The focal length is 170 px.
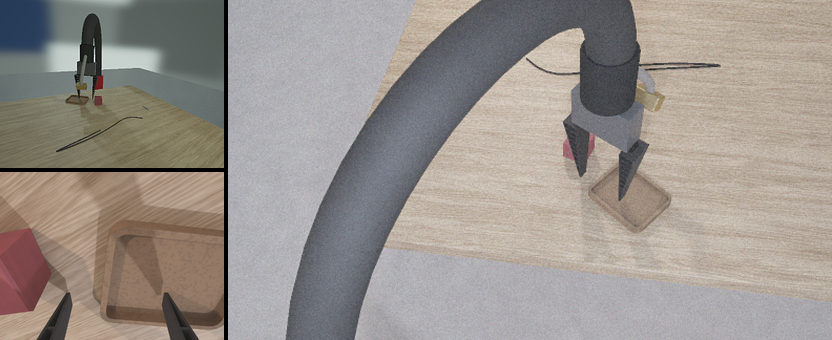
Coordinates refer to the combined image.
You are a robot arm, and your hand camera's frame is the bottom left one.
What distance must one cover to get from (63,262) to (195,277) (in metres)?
0.094

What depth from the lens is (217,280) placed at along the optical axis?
0.123 m

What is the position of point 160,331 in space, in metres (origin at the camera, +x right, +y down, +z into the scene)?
(0.045, 0.070, 0.159)

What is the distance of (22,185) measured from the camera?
3.64 inches

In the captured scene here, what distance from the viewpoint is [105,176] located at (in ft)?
0.295

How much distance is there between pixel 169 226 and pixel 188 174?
2.8 cm

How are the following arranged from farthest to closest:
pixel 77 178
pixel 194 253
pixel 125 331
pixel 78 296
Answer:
1. pixel 125 331
2. pixel 78 296
3. pixel 194 253
4. pixel 77 178

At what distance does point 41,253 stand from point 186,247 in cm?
9.4

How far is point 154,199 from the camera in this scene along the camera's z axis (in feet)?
0.316

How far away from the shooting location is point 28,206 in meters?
0.098

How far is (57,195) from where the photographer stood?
0.095m

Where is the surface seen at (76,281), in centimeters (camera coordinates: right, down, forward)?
(-2.6, 1.9, 12.8)

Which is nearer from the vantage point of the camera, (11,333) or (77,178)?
(77,178)

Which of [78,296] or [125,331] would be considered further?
[125,331]

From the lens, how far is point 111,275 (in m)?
0.121

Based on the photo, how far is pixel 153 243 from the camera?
108 millimetres

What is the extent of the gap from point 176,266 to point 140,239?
3.3 centimetres

